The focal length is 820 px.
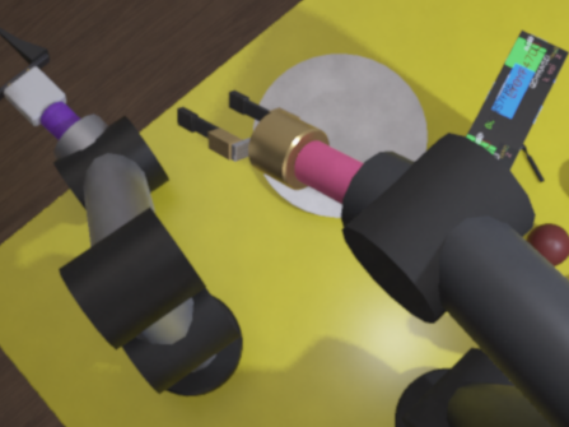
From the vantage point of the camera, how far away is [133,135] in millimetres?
1094

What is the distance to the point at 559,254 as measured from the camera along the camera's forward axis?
3.559 ft

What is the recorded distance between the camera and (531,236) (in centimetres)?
110.4

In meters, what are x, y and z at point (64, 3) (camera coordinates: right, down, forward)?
(-0.595, -0.566, 2.264)

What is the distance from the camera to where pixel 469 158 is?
24.79 inches

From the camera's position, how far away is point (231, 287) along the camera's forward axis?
3.742 feet

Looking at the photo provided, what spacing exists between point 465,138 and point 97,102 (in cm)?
167.7

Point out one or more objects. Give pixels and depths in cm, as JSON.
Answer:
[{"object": "ball", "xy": [550, 242], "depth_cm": 108.3}]

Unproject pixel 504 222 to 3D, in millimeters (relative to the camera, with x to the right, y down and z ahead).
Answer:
(169, 7, 625)

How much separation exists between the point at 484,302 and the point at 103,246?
16.96 inches

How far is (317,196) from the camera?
45.75 inches

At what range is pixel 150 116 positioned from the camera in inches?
85.14

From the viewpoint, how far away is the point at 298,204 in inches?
45.49
